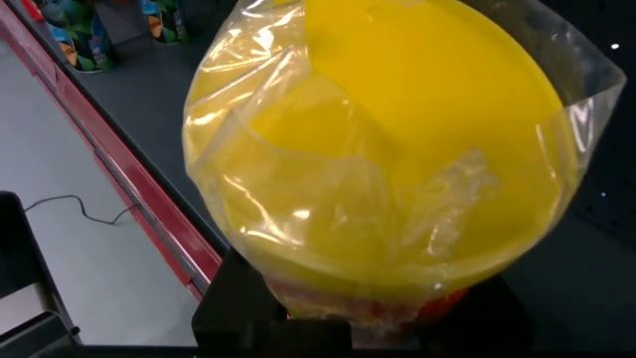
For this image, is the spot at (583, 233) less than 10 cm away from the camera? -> no
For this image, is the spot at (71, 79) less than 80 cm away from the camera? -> yes
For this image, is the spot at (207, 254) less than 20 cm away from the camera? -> no
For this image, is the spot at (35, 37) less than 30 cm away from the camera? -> no
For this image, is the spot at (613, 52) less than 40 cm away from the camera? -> yes
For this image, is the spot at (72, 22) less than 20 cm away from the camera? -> no
